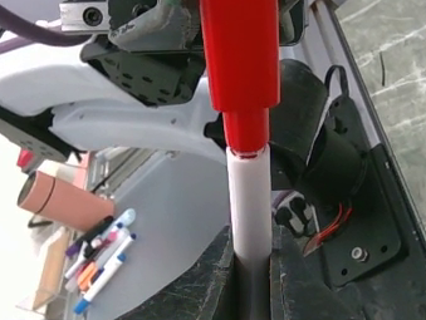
Estimate the distance that separates the white-barrelled pen located at x=249, y=212 and the red cap located at x=239, y=43. Use centimeters. Just the number.
Answer: 3.9
Can you tell how far the white-barrelled pen located at x=249, y=212 is from the camera (centimeters)? Just the number.
Answer: 10.7
Point x=84, y=270: less than 120 centimeters from camera? Write 1 for yes and 0 for no.
Answer: 1
For my depth test, please say which of the red cap located at x=239, y=43 and point x=3, y=196 is the farther object.
Answer: point x=3, y=196
Camera distance of point x=126, y=88 (centimeters)? Just the number.
Answer: 32.3
Check whether point x=270, y=25 lies at a greater depth than point x=343, y=155. Write 1 for yes and 0 for no.
Answer: 0
